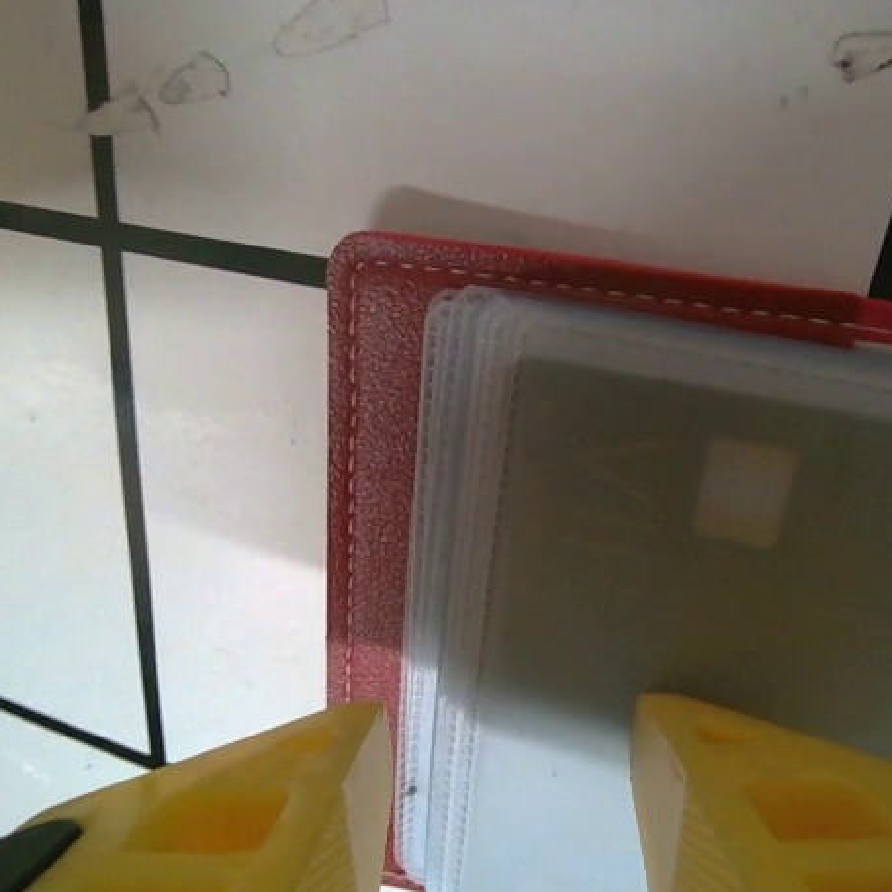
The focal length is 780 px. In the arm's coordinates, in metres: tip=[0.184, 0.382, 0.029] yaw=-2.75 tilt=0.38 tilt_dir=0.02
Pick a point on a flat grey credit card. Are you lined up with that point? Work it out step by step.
Flat grey credit card: pixel (789, 605)
Where the gripper would land: (529, 707)
Offset right in the picture ≈ 0.030 m
Offset up in the picture ≈ 0.020 m
Picture right, in the arm's axes = (cos(yaw), sin(yaw)) = (cos(-2.75), sin(-2.75)) = (-0.924, -0.382)
Picture up, in the arm's axes = (-sin(yaw), cos(yaw)) = (0.382, -0.924)
Move = offset right × picture right + offset up × picture up = 0.030 × (-0.924, -0.382) + 0.020 × (0.382, -0.924) = (-0.020, -0.030) m
Target = tip + move = (0.184, 0.382) + (-0.020, -0.030) = (0.164, 0.352) m
Length of the move = √((-0.020)² + (-0.030)²) = 0.036 m
Lined up (within 0.02 m)? 0.036 ≥ 0.02, so no
